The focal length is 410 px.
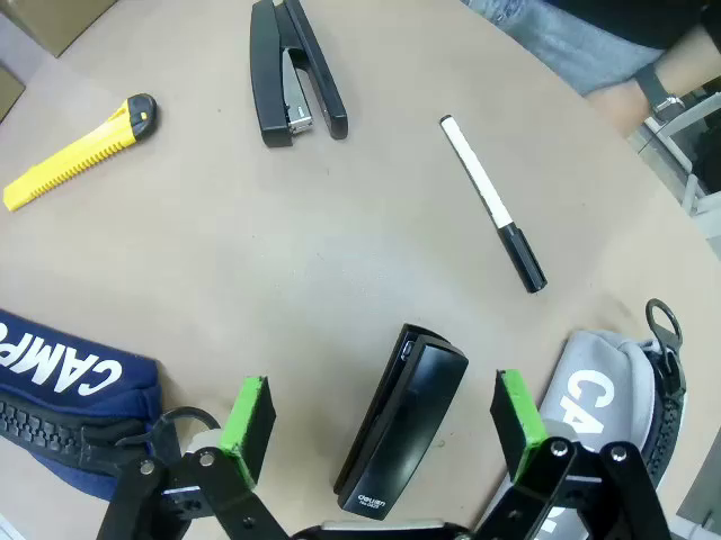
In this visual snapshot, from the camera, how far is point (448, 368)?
0.682 feet

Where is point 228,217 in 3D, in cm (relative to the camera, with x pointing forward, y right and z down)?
(25.0, -8.6, -3.8)

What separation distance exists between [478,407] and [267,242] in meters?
0.18

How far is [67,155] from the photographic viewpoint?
228mm

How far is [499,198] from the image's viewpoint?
27.4cm

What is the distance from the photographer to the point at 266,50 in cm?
24.5

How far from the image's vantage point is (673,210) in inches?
11.77

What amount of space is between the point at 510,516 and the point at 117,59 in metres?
0.37

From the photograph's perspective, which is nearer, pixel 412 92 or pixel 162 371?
pixel 162 371

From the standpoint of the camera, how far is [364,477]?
20.4 cm

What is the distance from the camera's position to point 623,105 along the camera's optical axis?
0.35m

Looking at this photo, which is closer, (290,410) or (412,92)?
(290,410)

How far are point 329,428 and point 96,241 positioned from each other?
0.20 m

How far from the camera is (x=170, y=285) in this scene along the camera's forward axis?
24.1 cm

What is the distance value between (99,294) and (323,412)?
0.556ft

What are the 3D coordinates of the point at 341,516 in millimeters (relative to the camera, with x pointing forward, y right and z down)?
(237, -13, 160)

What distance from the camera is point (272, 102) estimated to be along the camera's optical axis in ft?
0.80

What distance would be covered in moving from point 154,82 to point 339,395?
0.861 ft

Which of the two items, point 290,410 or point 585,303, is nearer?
point 290,410

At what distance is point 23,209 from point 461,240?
0.33 m

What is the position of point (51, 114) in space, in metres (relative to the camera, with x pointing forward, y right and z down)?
(0.241, -0.250, -0.131)
